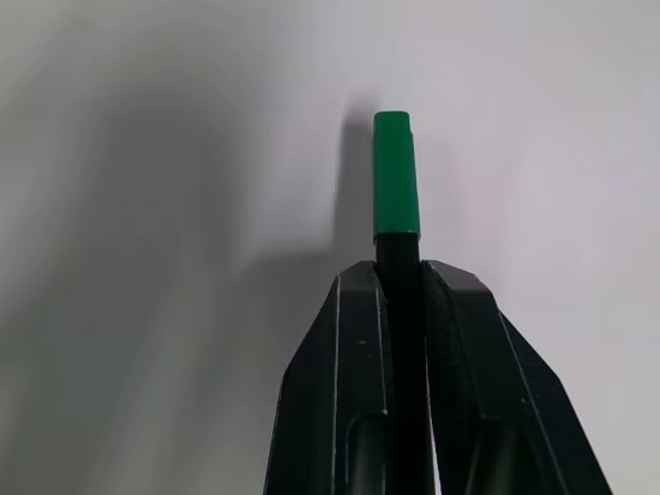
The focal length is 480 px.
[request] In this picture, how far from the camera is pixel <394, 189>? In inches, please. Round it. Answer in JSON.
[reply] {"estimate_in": 4}
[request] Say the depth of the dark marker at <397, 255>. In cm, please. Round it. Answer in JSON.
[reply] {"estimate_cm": 9}
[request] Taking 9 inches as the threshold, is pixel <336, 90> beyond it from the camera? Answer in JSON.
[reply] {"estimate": false}
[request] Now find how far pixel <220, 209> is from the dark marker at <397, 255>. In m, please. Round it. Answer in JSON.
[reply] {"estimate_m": 0.05}
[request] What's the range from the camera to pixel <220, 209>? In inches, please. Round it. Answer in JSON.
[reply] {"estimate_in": 5}
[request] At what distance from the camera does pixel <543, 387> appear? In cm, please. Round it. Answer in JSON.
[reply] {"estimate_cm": 6}
